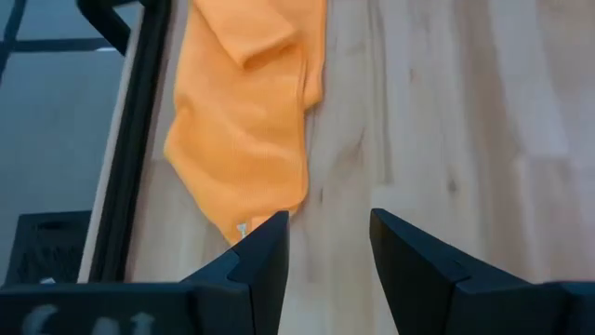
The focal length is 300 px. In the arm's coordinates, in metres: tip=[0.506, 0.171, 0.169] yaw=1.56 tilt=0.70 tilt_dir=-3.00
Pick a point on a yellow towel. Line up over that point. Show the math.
Yellow towel: pixel (248, 80)
Where the gripper would land: (336, 255)
Offset right in the picture ~ -0.081 m
Offset up in the picture ~ 0.169 m
Picture right, in the arm's axes = (cos(yaw), sin(yaw)) = (cos(1.56), sin(1.56)) = (0.011, 1.000)
Picture up, in the arm's axes = (-sin(yaw), cos(yaw)) = (-1.000, 0.011)
Move = offset right * picture right + offset up * picture up = -0.081 * (0.011, 1.000) + 0.169 * (-1.000, 0.011) = (-0.170, -0.079) m
Goal = tip + move = (0.506, 0.171) + (-0.170, -0.079) = (0.336, 0.092) m
Distance to move = sqrt((-0.170)**2 + (-0.079)**2) = 0.187 m
Lined up before the move (within 0.02 m)? 0.187 >= 0.02, so no
